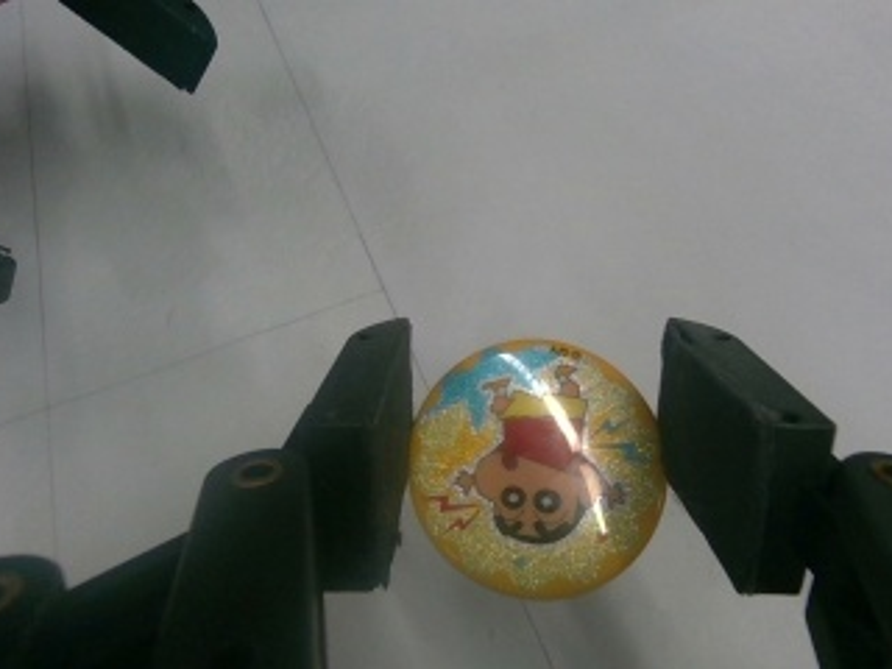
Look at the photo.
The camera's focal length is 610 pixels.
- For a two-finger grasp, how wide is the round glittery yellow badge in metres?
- My estimate is 0.035 m.
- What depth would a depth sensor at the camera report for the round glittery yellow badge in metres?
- 0.083 m, roughly.
